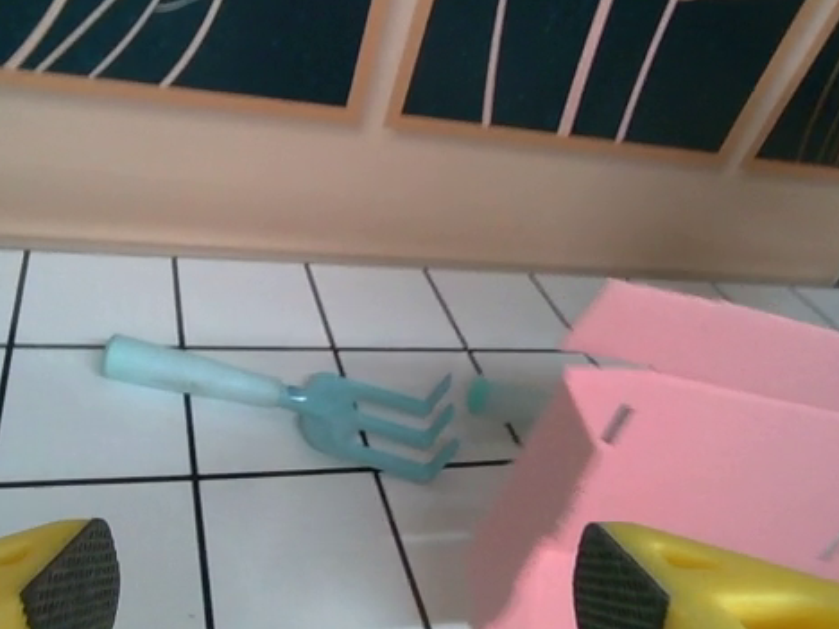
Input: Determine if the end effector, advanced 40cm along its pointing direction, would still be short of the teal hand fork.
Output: No
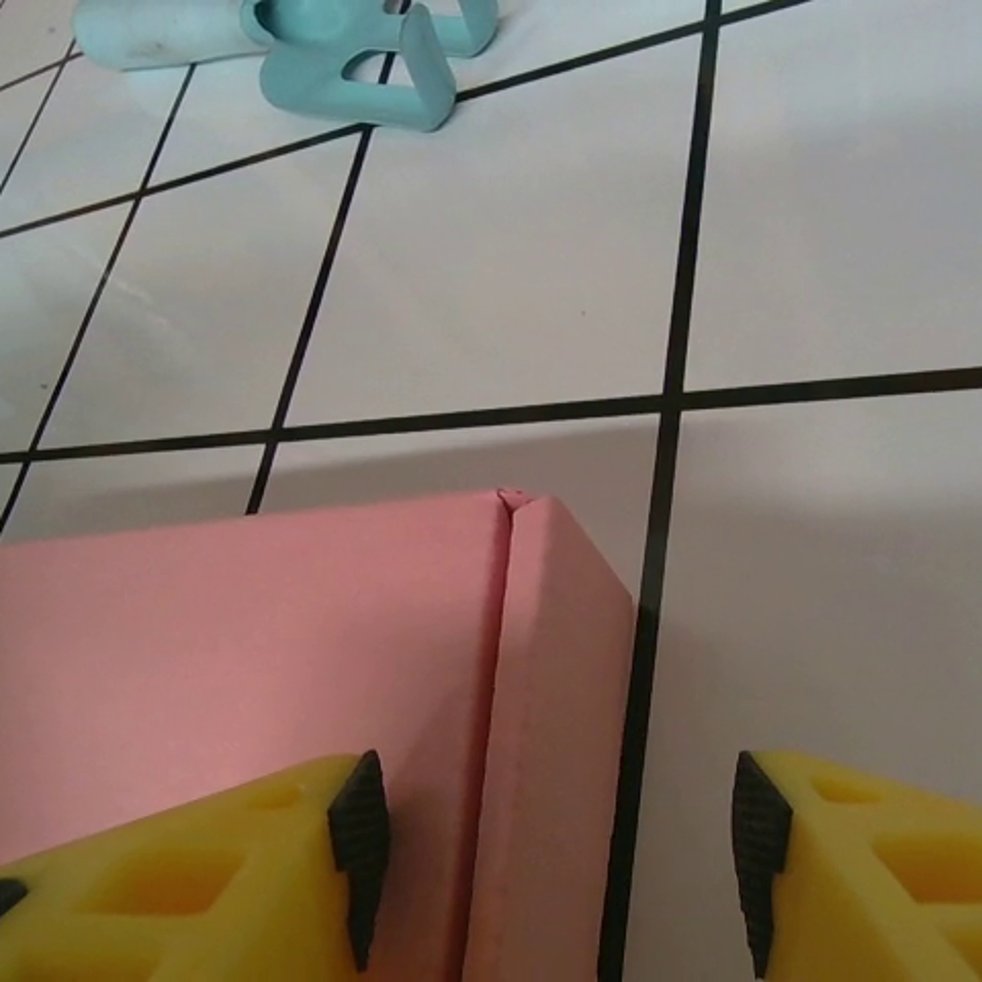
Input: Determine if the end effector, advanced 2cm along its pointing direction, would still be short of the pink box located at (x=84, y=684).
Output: Yes
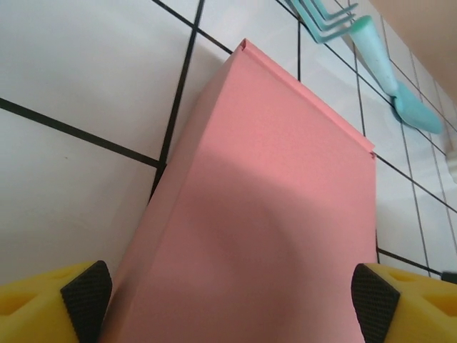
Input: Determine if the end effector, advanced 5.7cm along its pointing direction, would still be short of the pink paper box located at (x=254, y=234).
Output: No
